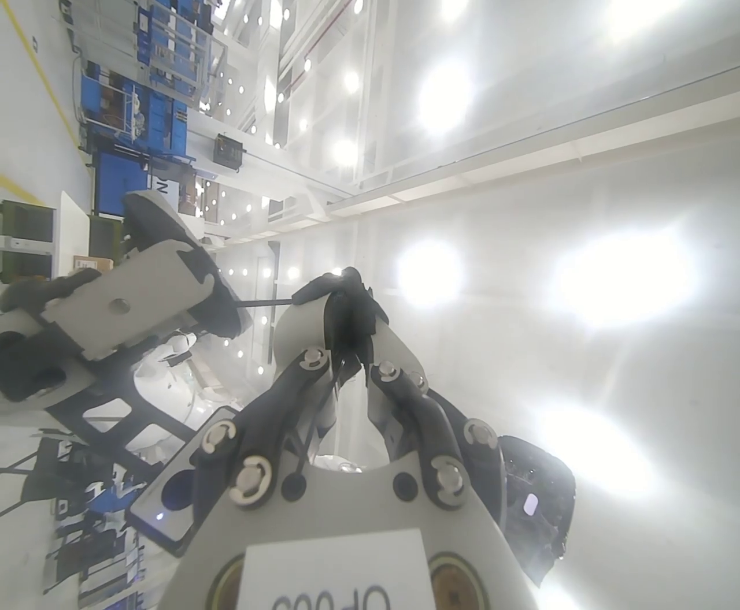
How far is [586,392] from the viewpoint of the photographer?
5.740 feet

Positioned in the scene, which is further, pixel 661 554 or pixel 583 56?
pixel 583 56

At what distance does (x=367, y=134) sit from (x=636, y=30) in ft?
8.09

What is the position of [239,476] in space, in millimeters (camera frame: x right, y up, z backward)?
(-28, -41, -61)

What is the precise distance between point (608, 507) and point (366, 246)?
3100 millimetres

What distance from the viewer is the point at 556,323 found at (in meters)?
1.90

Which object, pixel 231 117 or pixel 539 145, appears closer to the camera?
pixel 539 145

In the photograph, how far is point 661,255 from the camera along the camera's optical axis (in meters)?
1.39

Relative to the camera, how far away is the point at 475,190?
234.9 cm

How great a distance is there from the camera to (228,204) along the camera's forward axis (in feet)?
20.46

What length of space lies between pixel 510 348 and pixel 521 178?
54.15 inches

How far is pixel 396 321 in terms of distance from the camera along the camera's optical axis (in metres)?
3.08

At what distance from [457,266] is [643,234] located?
3.967 ft

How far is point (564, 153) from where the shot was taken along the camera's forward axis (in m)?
1.64

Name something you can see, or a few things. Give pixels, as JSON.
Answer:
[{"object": "zip tie", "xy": [265, 302]}]

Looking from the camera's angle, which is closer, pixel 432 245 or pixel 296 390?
pixel 296 390

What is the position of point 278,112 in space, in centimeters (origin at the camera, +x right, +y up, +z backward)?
(-154.5, 380.3, -513.7)

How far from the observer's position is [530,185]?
2.04m
